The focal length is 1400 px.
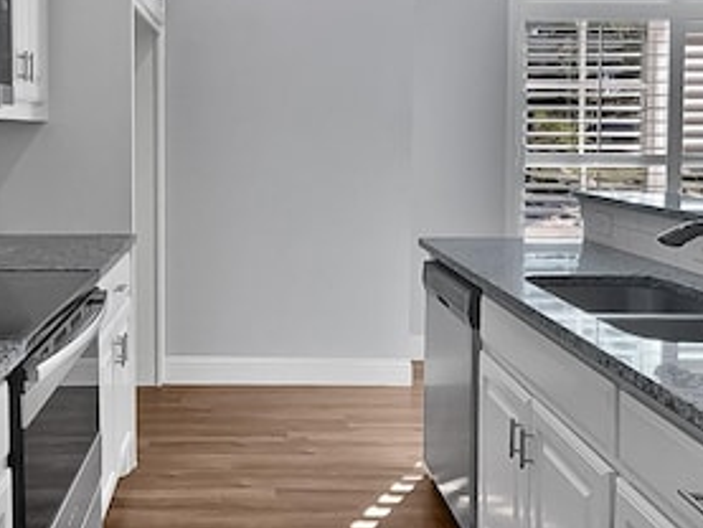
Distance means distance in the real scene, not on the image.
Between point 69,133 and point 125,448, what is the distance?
109cm

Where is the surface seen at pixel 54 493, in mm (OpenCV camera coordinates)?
(-552, 426, 2551)

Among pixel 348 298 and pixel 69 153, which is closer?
pixel 69 153

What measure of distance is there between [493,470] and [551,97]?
14.3 ft

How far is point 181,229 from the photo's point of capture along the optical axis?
657 cm

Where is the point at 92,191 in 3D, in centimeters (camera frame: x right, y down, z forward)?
(-88, -25, 472)

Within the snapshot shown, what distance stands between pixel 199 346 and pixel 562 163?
2237 millimetres

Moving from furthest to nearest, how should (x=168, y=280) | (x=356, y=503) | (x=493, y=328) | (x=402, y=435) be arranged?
(x=168, y=280)
(x=402, y=435)
(x=356, y=503)
(x=493, y=328)

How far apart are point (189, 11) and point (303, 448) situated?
7.61 ft

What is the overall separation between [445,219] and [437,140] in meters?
0.42

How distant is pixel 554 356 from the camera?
2.72 meters

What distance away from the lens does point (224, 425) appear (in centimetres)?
560

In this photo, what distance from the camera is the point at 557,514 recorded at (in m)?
2.66

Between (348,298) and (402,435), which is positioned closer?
(402,435)

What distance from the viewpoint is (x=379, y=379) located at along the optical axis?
6.59 m

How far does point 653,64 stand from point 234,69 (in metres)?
2.36

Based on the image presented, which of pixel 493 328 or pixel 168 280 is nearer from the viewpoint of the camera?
pixel 493 328

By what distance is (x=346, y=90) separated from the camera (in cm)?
655

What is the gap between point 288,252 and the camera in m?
6.59

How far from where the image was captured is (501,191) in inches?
294

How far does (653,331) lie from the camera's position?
3118 millimetres

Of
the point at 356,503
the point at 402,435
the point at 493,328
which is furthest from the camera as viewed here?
the point at 402,435

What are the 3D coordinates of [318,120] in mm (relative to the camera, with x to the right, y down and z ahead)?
(-157, -669, 6568)
